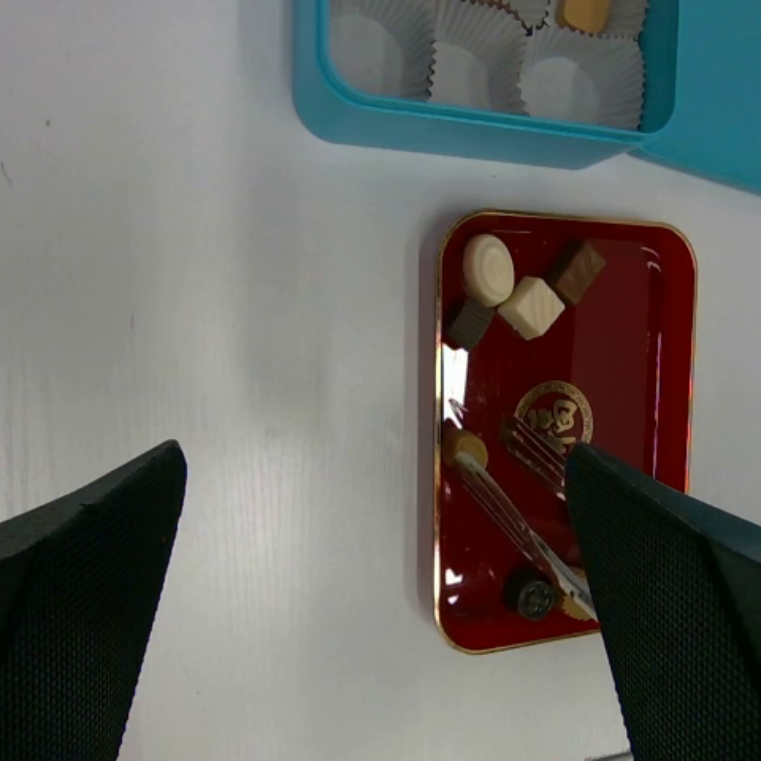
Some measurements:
| spatial distance the red tray at (611, 368) to the chocolate at (579, 265) | 69 mm |
| the chocolate at (579, 265) aperture needed | 22 mm |
| length (the chocolate at (579, 265)) | 34 mm |
